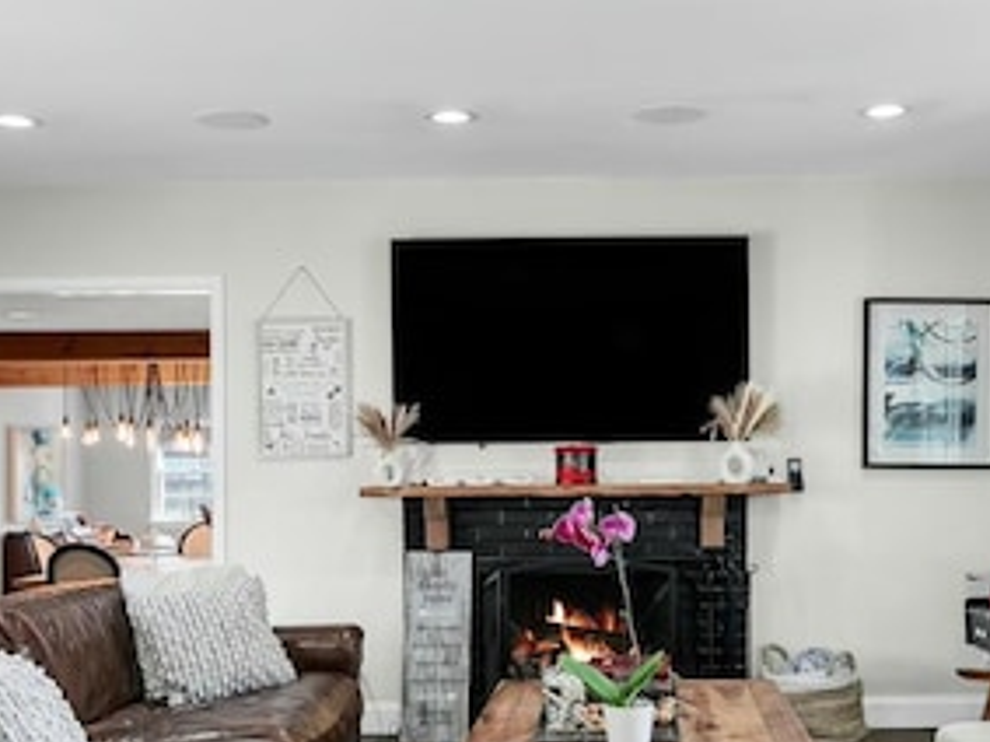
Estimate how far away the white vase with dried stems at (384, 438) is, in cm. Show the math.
Endpoints: (395, 403), (395, 485)
True size ≈ 35.8 cm
Size in the image = 485 − 403 = 82 px
Focal length ≈ 1310 px
Depth = focal length × true size / size in the image = 1310 × 35.8 / 82 = 571.9 cm
